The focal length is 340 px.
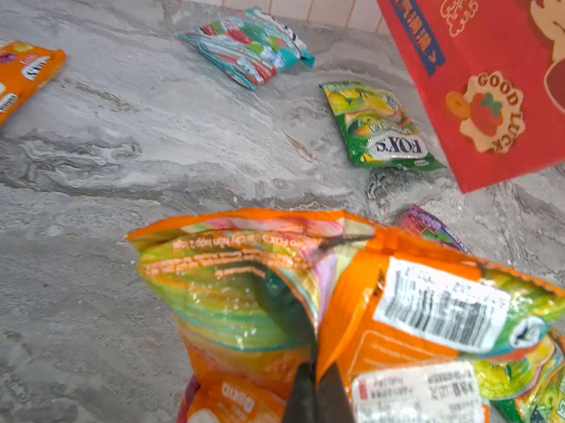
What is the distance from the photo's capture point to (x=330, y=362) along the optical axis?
8.8cm

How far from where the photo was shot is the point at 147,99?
0.419m

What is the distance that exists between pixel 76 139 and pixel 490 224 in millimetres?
508

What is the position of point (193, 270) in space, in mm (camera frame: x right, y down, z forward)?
(-23, 14, 96)

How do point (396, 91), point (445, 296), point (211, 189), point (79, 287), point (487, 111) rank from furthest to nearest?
1. point (396, 91)
2. point (211, 189)
3. point (79, 287)
4. point (487, 111)
5. point (445, 296)

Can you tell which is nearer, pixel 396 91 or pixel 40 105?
pixel 40 105

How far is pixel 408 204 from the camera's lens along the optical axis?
426 mm

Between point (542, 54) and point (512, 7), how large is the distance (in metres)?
0.039

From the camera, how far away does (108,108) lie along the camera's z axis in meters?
0.400

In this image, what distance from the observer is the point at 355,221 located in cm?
10.5

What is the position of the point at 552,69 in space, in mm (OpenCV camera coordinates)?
(171, -84, 193)

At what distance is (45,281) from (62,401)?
89mm

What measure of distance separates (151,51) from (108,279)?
0.295m

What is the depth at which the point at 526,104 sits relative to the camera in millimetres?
211

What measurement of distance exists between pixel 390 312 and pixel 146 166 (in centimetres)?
33.8

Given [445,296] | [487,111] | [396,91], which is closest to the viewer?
[445,296]

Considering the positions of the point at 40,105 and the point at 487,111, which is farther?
the point at 40,105

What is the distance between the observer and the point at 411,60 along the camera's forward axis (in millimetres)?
295

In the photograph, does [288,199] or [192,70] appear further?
[192,70]

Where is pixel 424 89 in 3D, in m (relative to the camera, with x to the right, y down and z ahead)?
(0.127, -0.101, 0.284)

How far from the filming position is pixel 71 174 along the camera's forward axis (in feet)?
1.156

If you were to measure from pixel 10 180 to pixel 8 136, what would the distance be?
2.06 inches

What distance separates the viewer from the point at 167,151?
1.275 feet
